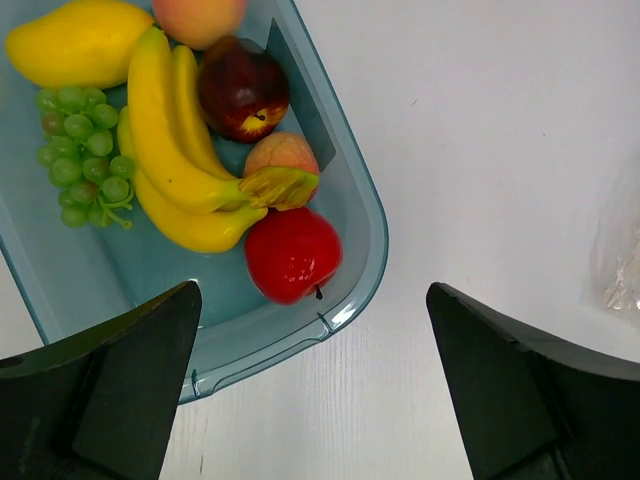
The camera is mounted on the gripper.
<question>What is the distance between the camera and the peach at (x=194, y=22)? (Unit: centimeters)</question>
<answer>31.4 cm.</answer>
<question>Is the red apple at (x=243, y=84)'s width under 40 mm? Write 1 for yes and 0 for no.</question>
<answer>0</answer>
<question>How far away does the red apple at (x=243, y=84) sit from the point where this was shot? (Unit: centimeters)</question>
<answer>30.0 cm.</answer>
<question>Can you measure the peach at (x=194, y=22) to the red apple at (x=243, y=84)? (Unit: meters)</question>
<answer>0.073 m.</answer>
